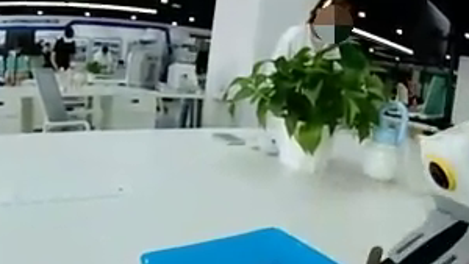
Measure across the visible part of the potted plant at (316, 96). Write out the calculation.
True span ≈ 30.9 cm
Endpoints: (270, 129), (368, 61)
Apparent span = √((368 − 270)² + (129 − 61)²) = 119 px
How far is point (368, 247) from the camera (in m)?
0.468
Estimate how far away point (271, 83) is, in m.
0.796
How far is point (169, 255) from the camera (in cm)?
29.8
